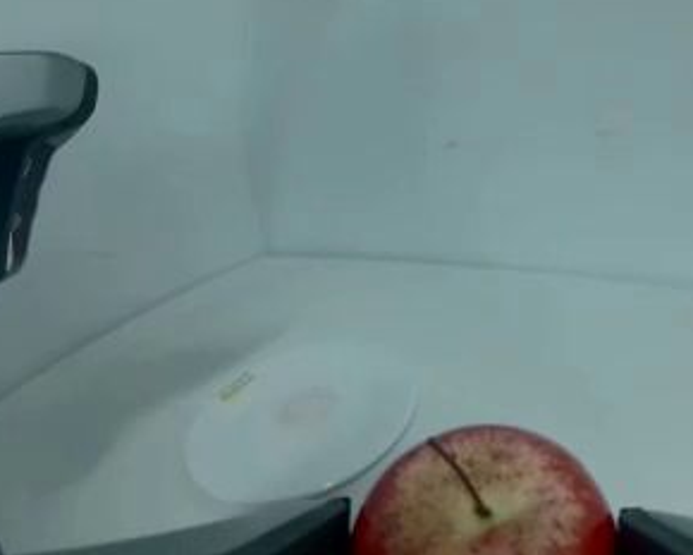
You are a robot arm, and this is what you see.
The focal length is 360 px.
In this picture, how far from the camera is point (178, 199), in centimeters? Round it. 62
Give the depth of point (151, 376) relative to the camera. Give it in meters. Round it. 0.36
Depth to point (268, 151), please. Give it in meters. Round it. 0.64
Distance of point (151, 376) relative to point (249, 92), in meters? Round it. 0.49
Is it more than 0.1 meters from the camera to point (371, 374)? Yes
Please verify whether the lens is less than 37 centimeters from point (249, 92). No
